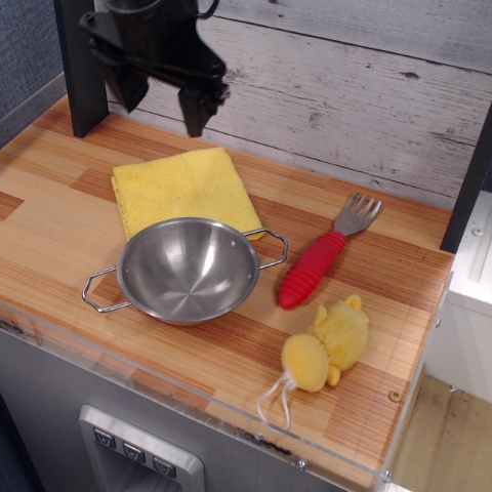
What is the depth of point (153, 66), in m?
0.393
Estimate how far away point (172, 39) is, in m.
0.375
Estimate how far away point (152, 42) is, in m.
0.360
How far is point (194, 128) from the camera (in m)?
0.410
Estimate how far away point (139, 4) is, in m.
0.331
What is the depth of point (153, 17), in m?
0.348
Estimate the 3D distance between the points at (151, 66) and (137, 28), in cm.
4.1
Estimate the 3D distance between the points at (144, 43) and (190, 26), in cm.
3.5
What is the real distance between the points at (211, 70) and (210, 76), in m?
0.009
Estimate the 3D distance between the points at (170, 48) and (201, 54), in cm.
2.0
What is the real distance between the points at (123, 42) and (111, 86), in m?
0.053
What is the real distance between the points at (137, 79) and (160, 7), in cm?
8.9
